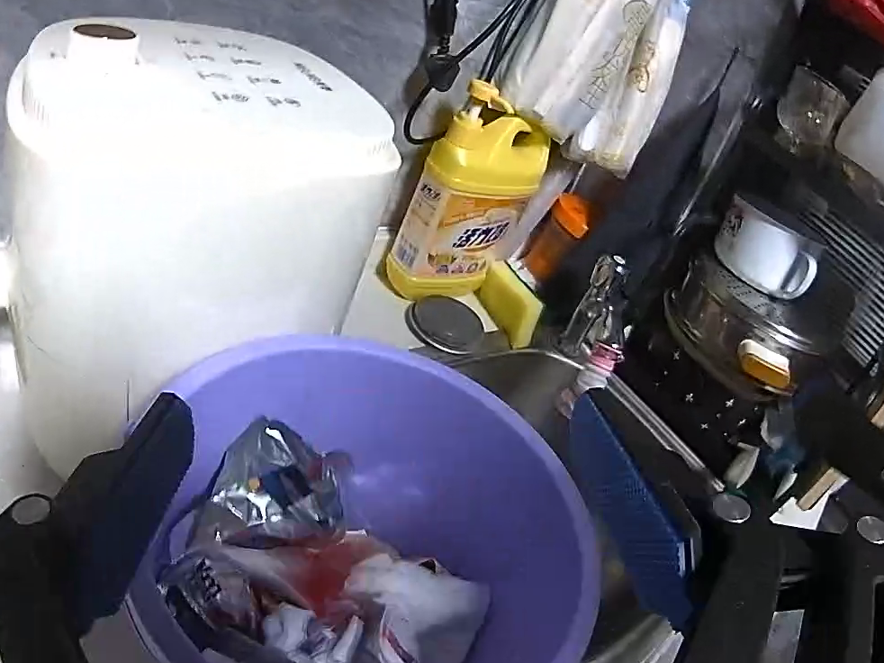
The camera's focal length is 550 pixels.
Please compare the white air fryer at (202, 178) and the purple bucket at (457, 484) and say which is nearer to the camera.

the white air fryer

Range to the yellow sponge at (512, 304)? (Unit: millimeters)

598 millimeters

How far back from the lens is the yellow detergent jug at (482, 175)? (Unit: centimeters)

53.1 centimeters

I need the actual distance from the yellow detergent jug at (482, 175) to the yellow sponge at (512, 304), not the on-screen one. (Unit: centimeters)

15.7 centimeters

